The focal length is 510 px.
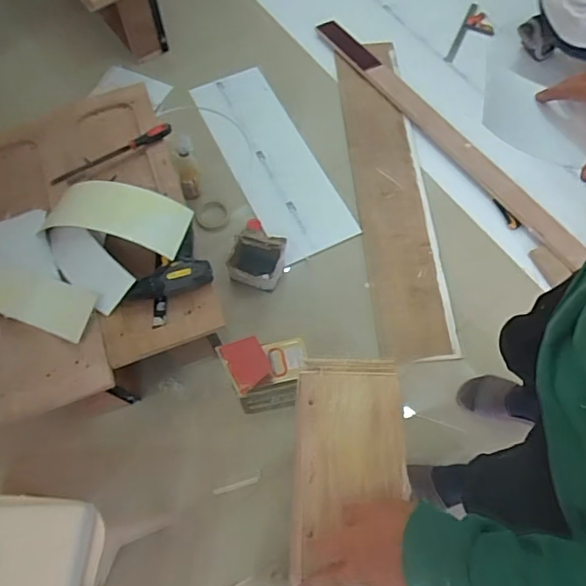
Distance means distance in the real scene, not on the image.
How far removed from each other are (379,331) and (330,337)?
0.421 ft

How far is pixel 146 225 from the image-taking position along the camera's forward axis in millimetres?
1034

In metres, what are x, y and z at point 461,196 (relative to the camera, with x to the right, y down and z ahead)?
(0.485, -0.278, 1.460)

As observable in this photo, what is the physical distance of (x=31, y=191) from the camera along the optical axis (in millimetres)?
1139

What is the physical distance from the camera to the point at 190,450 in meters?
1.258

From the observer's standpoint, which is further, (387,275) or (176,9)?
(176,9)

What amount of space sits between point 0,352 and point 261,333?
0.582 meters

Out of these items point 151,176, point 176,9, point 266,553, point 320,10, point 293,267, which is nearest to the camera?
point 266,553

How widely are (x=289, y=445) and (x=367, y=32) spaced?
1376mm

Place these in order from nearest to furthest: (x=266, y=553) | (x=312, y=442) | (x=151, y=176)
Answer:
(x=312, y=442), (x=266, y=553), (x=151, y=176)

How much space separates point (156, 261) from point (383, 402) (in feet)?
1.978

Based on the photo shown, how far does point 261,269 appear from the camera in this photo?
1367mm

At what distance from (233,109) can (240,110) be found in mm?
25

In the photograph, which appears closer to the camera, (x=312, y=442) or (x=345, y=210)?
(x=312, y=442)

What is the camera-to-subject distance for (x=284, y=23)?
1.700m

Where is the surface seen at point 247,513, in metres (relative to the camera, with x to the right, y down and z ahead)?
(-0.103, 0.493, 1.132)

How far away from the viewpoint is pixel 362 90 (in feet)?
5.345

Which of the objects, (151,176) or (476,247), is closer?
(151,176)

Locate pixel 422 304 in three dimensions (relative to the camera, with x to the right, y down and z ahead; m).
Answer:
(0.343, 0.031, 1.341)

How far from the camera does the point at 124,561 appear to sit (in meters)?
1.023

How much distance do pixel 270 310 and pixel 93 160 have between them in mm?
557

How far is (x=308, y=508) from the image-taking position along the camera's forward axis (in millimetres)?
547

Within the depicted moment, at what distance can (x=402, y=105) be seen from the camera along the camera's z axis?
159.0 cm
